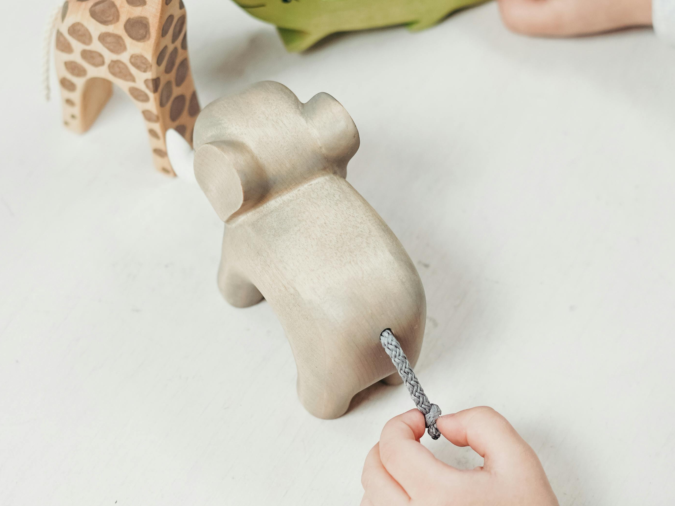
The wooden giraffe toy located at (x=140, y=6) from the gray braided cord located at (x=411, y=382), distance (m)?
0.159 m
